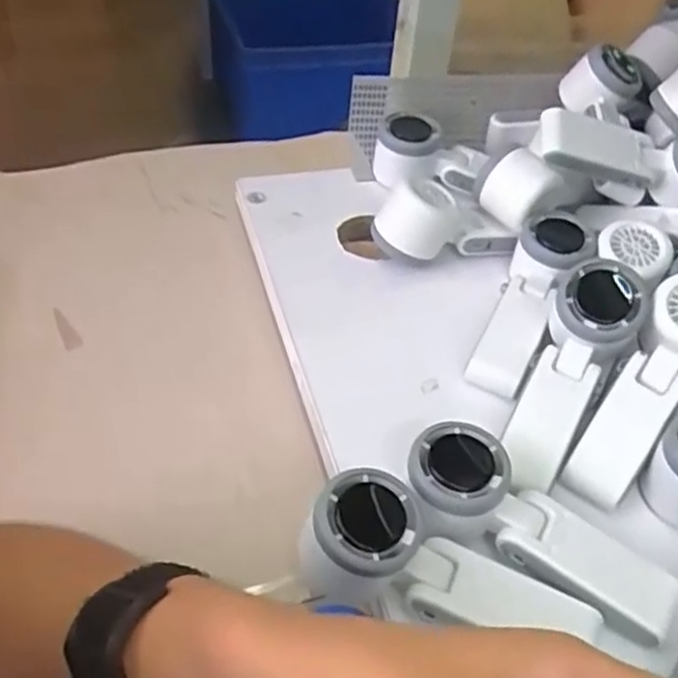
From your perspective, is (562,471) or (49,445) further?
(49,445)

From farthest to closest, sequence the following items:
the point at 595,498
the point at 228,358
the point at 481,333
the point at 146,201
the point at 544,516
the point at 146,201
the point at 228,358
the point at 481,333
the point at 595,498
the point at 544,516

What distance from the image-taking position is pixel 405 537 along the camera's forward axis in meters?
0.38

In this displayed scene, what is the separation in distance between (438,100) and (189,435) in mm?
397

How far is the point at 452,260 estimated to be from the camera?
2.004ft

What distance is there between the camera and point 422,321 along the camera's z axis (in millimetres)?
558

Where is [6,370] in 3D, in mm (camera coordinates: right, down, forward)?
(-283, 27, 629)

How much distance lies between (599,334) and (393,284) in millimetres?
185

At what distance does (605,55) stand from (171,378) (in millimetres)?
508

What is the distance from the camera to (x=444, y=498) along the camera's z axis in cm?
39.8

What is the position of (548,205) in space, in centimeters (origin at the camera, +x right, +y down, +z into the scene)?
(18.1, -11.6, 62.0)

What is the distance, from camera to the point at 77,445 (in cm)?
66.3

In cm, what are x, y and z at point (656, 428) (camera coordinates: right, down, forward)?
(20.2, 5.7, 45.1)

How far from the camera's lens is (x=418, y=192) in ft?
1.83

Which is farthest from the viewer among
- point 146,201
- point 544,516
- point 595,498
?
point 146,201

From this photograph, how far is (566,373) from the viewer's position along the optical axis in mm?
474

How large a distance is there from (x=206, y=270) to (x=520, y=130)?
328mm

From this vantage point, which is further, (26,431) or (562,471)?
(26,431)

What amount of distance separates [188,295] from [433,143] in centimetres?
26.7

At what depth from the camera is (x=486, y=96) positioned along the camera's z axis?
710mm

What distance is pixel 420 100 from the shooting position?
2.292ft

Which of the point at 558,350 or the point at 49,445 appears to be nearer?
the point at 558,350

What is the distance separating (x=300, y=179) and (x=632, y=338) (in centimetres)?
34.2
